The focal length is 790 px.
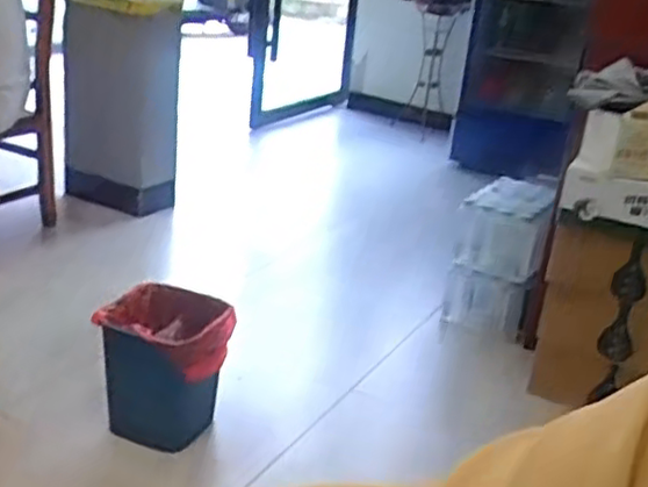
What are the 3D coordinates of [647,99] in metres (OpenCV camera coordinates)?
(0.761, -0.339, 1.861)

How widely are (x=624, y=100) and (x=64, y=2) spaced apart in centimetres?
176.4

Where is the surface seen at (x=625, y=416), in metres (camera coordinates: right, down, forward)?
(0.096, 0.055, 0.253)

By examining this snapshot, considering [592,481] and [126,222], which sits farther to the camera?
[126,222]

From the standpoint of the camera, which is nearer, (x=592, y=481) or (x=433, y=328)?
(x=592, y=481)

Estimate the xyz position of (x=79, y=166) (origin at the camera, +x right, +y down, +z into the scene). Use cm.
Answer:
(-85.6, -26.8, 277.1)

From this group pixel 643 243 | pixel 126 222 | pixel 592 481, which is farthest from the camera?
pixel 126 222

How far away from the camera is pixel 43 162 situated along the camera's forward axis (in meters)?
2.613

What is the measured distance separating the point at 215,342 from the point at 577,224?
887 millimetres

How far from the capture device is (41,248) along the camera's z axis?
8.791ft

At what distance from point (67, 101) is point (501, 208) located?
1494 millimetres

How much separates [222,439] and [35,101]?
138.2 centimetres

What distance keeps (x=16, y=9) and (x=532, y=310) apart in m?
1.757

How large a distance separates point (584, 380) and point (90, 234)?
1696 millimetres

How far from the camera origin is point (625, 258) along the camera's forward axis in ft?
6.131

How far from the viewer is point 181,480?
1.643 m

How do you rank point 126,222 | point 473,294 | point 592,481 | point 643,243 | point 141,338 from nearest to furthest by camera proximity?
point 592,481 < point 141,338 < point 643,243 < point 473,294 < point 126,222

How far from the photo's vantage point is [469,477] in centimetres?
28.4

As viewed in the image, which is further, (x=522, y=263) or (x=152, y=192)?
(x=152, y=192)

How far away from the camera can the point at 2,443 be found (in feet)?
5.457

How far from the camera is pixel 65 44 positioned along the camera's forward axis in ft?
8.805

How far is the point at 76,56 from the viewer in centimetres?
269.9

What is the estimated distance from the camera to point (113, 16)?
2.651m
